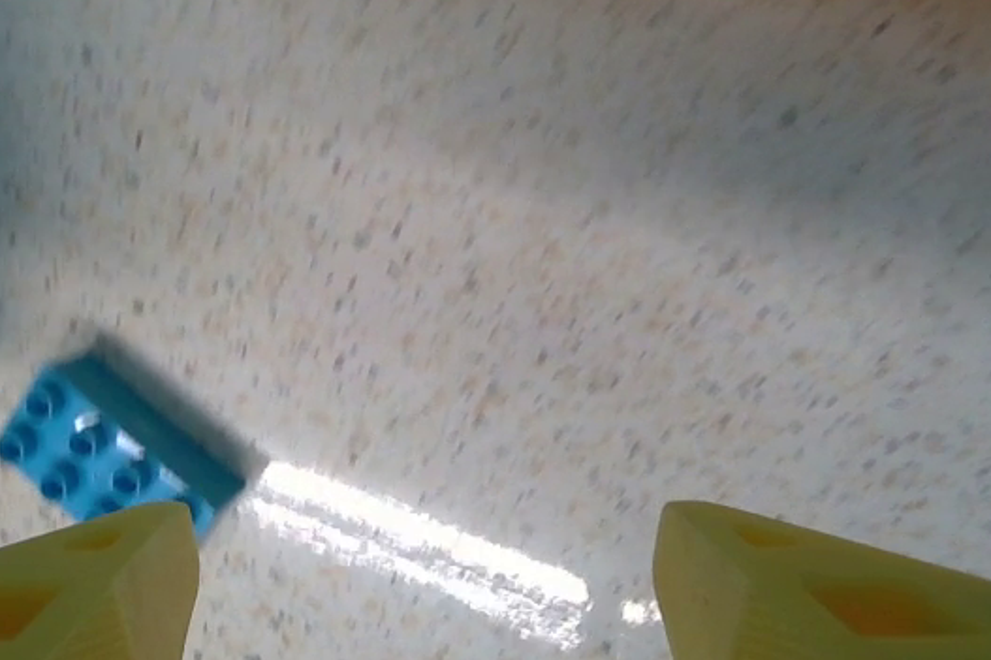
> Should the hand be moved left or right to match up with the blue lego at (85, 437)?
left
> Compute the distance along the gripper's forward axis from the finger tips to the blue lego at (85, 437). Use centimeters.
9.0
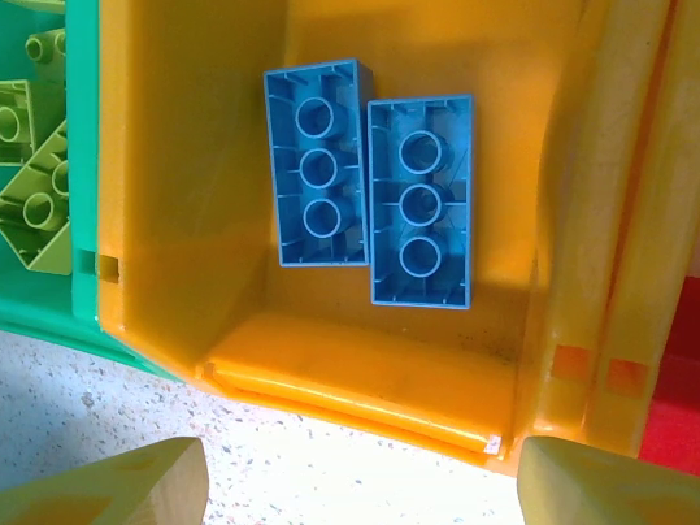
> Should the hand be moved left or right to match up with the blue lego at (420, 137)?
right
> Compute the distance along the gripper's forward axis from the finger tips to the blue lego at (420, 137). Use centimeters.
8.9
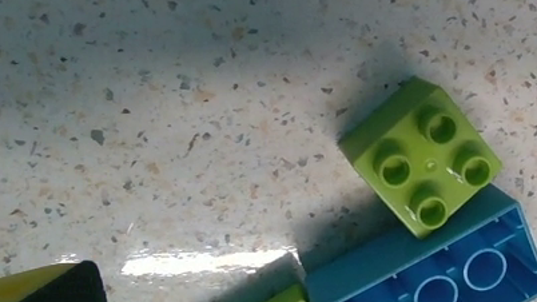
> Should the hand be moved left or right to match up with the lime green lego at (417, 150)?
right
> Compute the distance along the gripper's forward axis from the finger tips to the lime green lego at (417, 150). Use centimeters.
5.1
